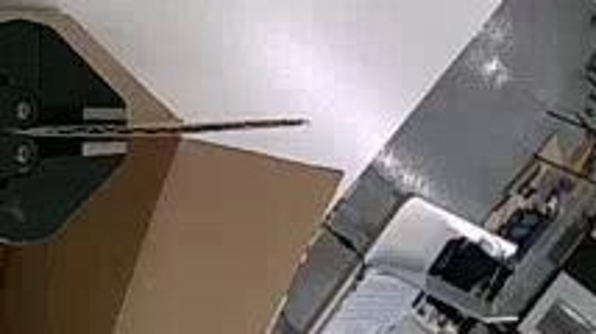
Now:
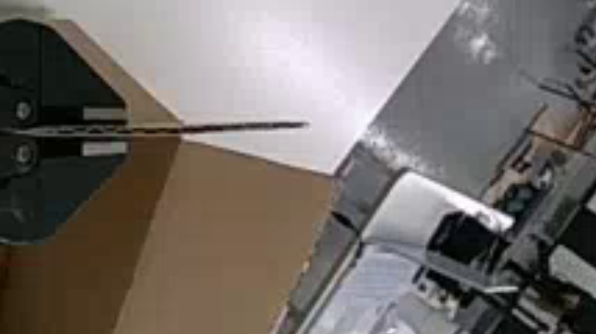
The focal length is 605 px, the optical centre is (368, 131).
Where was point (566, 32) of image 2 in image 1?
[579, 59]
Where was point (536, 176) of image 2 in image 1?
[541, 202]
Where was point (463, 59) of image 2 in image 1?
[476, 83]
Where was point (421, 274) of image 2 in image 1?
[421, 299]
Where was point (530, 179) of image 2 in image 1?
[536, 205]
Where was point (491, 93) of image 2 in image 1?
[500, 117]
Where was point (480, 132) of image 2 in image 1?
[487, 156]
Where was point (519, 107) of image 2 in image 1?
[527, 133]
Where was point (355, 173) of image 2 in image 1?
[360, 194]
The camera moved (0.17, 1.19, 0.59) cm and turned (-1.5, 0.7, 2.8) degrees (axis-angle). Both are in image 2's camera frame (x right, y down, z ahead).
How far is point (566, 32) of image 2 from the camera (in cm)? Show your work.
Same point in image 1: (579, 59)
Lens distortion: small
With the camera's turn undone = (579, 59) rotated by (1.5, -0.7, -2.8) degrees = (567, 33)
Shift in x = 567 − 566 = 1 px, too small to triangulate
Depth by eye ≈ 397.5 cm
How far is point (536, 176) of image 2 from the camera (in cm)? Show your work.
Same point in image 1: (541, 202)
Lens distortion: small
With the camera's turn undone = (541, 202) rotated by (1.5, -0.7, -2.8) degrees = (535, 177)
Shift in x = 535 − 536 = -1 px, too small to triangulate
Depth by eye ≈ 533.1 cm
